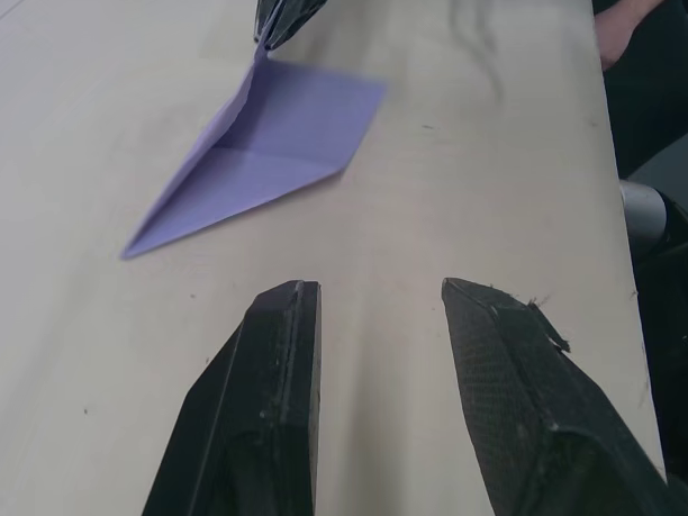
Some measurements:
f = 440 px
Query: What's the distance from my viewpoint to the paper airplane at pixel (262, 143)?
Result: It's about 22.2 cm away.
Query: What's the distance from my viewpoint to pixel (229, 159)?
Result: It's about 21.6 cm away.
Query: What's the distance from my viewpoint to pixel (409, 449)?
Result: It's about 14.7 cm away.
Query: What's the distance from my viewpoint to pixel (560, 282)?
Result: It's about 18.6 cm away.
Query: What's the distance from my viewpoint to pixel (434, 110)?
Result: It's about 23.6 cm away.
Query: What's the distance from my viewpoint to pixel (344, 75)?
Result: It's about 25.0 cm away.
